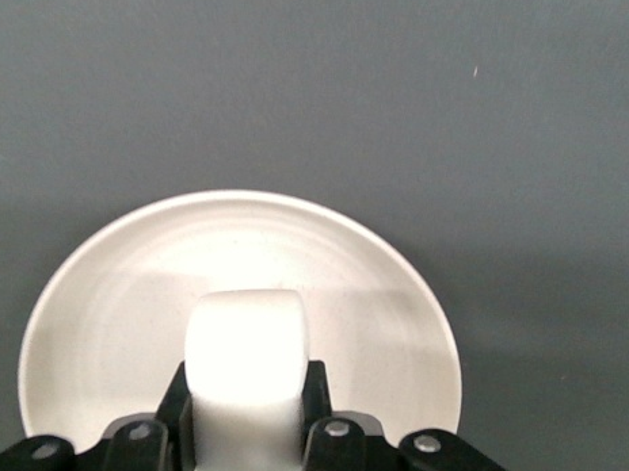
What's the camera depth reading for pixel x=513, y=107? Tell me briefly.
23.7 cm.
What's the camera depth reading for pixel x=537, y=209? Tell me briefly.
25.0 cm.
What's the camera depth reading for pixel x=446, y=119? Tell me briefly.
23.7 cm.
What's the camera depth reading for pixel x=141, y=45? Tell me briefly.
22.0 cm.
What's the camera depth reading for pixel x=92, y=11? Tell me briefly.
21.6 cm.
